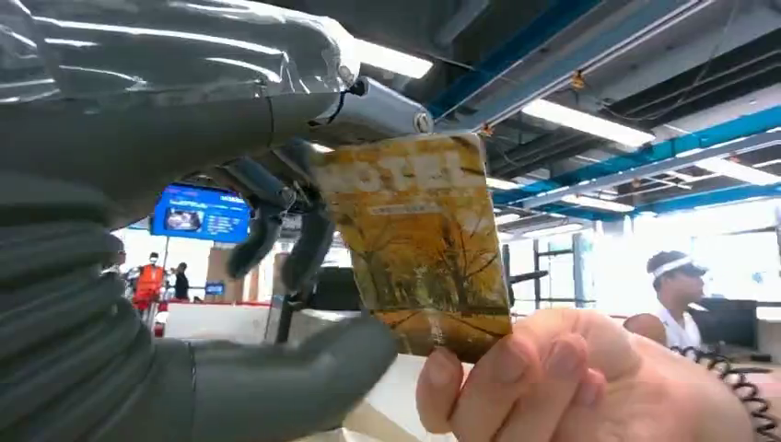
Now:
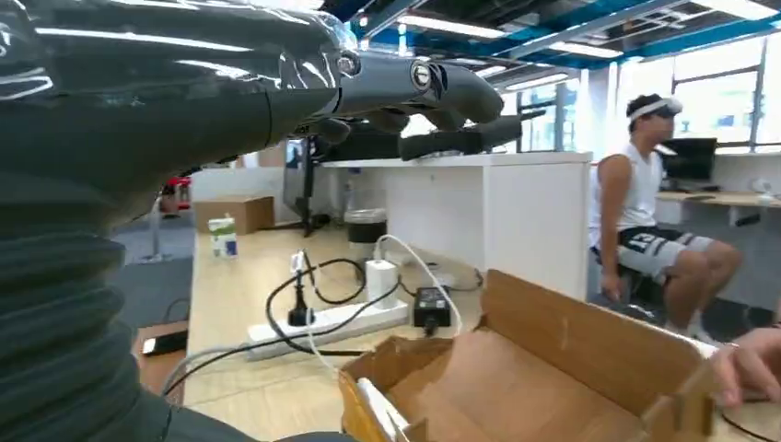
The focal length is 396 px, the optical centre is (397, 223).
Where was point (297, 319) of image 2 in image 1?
out of view
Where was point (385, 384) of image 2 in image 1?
out of view
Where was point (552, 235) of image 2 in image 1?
out of view
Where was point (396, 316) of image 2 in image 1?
out of view
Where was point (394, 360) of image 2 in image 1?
out of view
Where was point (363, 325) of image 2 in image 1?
out of view
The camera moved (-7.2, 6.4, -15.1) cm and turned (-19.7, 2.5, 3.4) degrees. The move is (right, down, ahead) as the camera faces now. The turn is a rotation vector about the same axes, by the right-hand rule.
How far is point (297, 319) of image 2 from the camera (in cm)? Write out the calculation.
Match in image 1: out of view, so can't triangulate
Estimated depth ≈ 54.4 cm
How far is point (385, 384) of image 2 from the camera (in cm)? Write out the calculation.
Match in image 1: out of view, so can't triangulate
Estimated depth ≈ 36.0 cm
